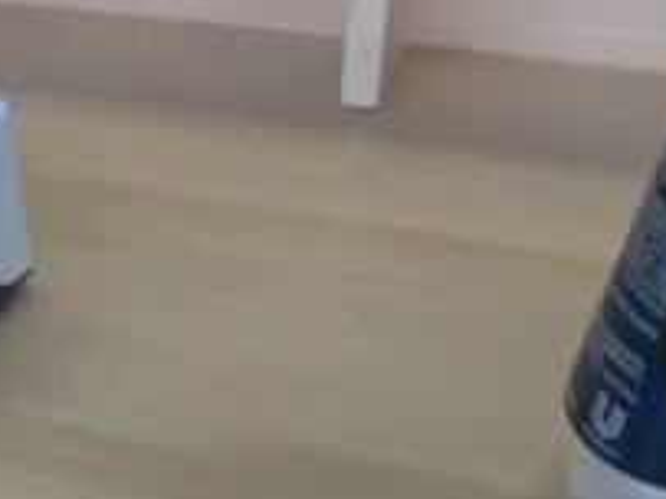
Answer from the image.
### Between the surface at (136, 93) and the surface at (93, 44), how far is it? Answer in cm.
8.1 centimeters

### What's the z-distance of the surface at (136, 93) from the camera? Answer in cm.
54.9 centimeters

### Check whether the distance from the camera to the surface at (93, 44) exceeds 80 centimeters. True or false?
false

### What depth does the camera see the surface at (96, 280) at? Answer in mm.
382 millimeters

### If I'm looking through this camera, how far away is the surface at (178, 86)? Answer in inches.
21.9 inches

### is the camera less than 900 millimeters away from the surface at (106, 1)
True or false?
true

